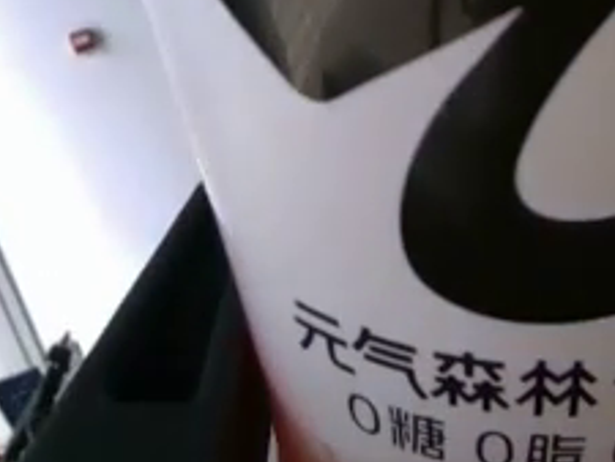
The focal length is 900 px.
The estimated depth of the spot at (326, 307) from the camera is seven centimetres.
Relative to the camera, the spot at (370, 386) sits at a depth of seven centimetres.
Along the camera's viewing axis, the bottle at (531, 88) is five centimetres out.
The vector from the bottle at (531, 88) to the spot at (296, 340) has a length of three centimetres.
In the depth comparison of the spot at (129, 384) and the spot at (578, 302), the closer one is the spot at (578, 302).
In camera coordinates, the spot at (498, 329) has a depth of seven centimetres.
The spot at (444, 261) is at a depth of six centimetres.
